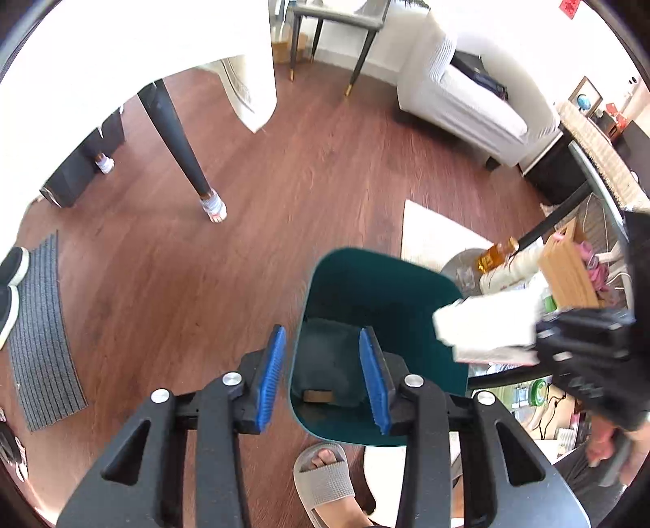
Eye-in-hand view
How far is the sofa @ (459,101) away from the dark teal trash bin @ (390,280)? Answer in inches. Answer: 35.9 inches
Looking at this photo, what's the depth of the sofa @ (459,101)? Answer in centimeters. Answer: 72.6 centimeters
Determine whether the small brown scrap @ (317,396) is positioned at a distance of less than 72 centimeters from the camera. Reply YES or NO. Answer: YES
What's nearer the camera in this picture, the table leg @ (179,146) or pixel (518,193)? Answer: the table leg @ (179,146)
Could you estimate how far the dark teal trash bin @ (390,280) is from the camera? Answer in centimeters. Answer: 34.6 centimeters
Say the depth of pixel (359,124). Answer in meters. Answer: 0.902 meters
